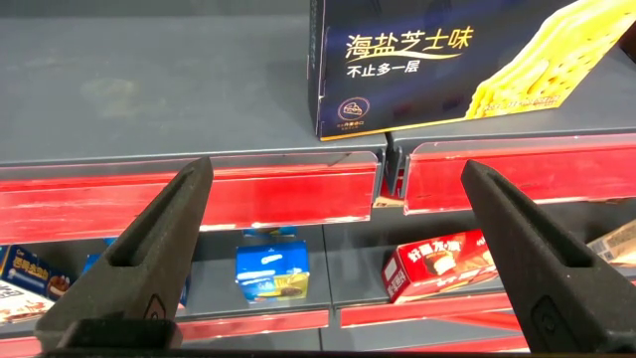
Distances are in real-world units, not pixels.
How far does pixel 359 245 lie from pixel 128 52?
459 millimetres

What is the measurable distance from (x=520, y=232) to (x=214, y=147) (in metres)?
0.152

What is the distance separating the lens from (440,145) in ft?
0.627

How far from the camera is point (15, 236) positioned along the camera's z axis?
0.610 feet

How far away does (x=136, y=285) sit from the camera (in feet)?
0.230

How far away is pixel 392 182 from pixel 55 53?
245 millimetres

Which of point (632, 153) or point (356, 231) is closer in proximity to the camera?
point (632, 153)

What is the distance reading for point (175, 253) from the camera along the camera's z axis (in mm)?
90

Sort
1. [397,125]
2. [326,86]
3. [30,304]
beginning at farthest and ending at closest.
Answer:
[30,304], [397,125], [326,86]

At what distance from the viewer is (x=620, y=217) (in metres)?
0.620

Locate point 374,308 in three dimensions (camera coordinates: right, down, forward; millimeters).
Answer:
(92, 213, 525)

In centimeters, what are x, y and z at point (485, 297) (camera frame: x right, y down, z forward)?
(28.4, 20.3, 54.4)

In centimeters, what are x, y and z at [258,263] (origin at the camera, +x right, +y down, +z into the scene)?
(-7.8, 11.3, 42.9)

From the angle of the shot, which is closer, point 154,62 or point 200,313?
point 154,62

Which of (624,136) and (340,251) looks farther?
(340,251)

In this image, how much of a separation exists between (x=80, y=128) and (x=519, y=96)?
260mm

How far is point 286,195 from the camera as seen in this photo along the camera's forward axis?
0.191 metres

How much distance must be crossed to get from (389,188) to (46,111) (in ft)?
0.708

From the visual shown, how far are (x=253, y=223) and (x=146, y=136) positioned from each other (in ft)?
0.263

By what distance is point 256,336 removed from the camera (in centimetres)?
54.9

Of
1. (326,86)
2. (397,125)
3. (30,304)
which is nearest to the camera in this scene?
(326,86)

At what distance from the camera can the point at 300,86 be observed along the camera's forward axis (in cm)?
21.4

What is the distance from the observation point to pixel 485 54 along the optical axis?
16.0 centimetres
